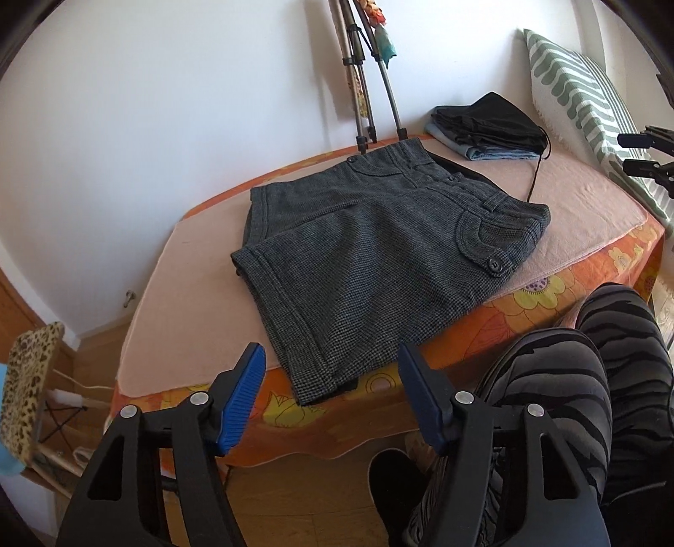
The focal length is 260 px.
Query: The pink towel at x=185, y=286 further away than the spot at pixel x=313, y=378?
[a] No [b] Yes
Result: b
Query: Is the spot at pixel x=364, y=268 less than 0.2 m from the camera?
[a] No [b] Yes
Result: a
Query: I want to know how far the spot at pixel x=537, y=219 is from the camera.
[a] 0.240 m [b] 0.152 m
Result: a
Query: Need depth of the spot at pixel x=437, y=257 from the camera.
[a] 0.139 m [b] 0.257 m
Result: b
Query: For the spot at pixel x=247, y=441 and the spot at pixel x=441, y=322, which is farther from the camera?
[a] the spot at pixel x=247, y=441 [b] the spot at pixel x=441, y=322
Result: a
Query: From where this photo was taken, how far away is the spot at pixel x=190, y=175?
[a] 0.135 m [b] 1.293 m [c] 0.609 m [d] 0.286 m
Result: c
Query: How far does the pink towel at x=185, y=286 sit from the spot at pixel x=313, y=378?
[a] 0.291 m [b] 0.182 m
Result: a
